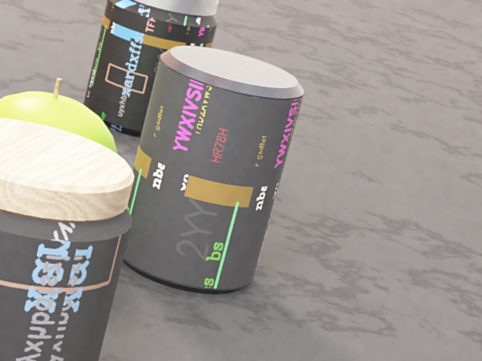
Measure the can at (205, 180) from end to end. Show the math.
Actual span ~ 12.5 cm
Endpoints: (178, 289), (237, 54)
Span in pixels = sqrt((237 - 178)**2 + (289 - 54)**2) = 242 px
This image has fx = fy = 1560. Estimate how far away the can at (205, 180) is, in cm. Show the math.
Depth = focal length * actual span / span in pixels = 1560 * 12.5 / 242 = 80.6 cm
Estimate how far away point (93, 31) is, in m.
1.31
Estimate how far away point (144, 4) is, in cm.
100.3
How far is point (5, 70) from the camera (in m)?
1.11
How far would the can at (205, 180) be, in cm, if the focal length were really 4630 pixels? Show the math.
Depth = focal length * actual span / span in pixels = 4630 * 12.5 / 242 = 239.2 cm
